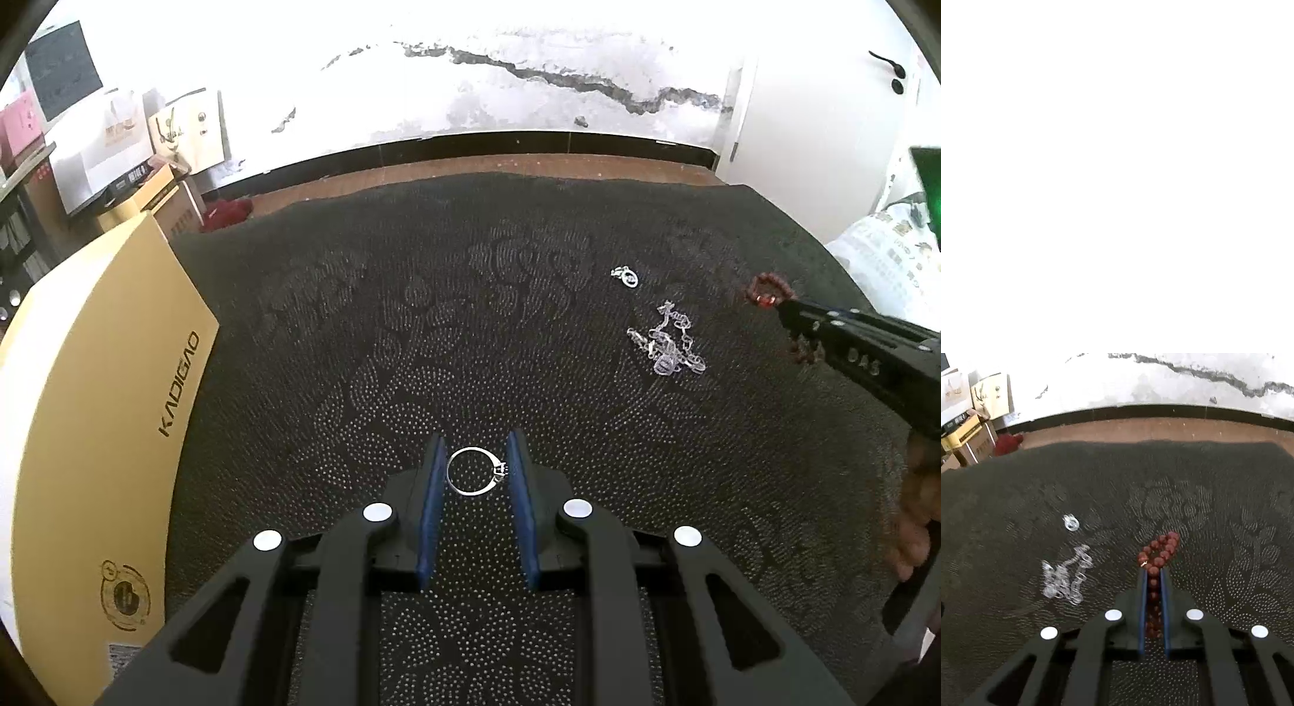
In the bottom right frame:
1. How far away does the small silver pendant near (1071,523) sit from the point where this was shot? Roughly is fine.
I'd estimate 22 centimetres.
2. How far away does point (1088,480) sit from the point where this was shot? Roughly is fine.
I'd estimate 25 centimetres.
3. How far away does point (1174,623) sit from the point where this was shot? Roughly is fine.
I'd estimate 7 centimetres.
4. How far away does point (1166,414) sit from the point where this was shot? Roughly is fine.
I'd estimate 124 centimetres.
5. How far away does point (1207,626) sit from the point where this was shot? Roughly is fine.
I'd estimate 7 centimetres.
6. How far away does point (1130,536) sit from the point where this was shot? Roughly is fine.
I'd estimate 19 centimetres.
